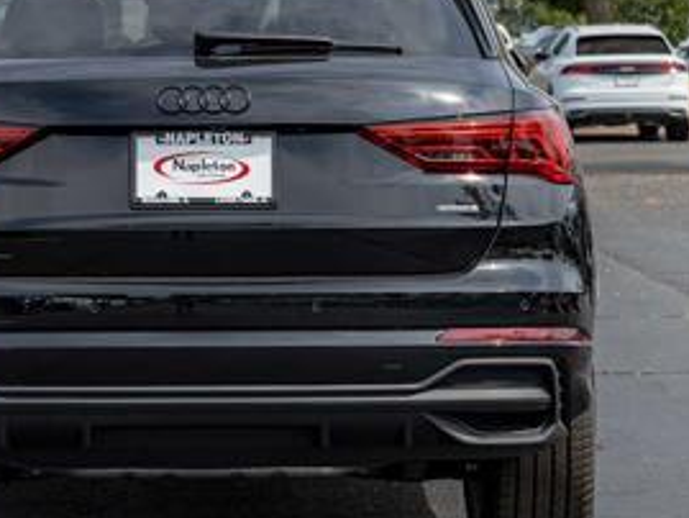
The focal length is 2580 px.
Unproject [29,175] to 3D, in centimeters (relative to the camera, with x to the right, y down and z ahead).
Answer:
(-73, -19, 591)

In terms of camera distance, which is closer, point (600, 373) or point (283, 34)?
point (283, 34)

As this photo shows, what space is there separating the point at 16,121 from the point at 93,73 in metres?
0.21

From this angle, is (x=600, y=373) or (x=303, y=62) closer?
(x=303, y=62)

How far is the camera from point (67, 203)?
591 cm

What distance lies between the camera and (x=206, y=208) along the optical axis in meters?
5.91

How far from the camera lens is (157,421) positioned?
19.3 feet

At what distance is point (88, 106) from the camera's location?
5904 mm

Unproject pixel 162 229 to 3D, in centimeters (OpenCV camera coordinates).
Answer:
(-42, -7, 589)

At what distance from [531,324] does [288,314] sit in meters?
0.58

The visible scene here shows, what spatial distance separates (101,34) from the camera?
619 centimetres

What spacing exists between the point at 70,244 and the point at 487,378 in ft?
3.32

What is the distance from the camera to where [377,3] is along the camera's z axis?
632 centimetres

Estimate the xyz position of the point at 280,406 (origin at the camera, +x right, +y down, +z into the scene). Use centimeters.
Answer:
(-15, 34, 589)

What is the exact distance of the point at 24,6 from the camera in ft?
20.6

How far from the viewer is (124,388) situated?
587 cm

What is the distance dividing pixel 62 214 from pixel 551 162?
1.16 m

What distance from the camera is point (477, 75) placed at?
6119mm

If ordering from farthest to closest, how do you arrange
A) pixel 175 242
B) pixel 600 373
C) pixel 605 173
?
pixel 605 173 > pixel 600 373 > pixel 175 242

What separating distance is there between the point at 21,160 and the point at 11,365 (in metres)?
0.47

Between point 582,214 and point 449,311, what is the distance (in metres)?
0.49

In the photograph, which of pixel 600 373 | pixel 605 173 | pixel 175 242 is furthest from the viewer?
pixel 605 173
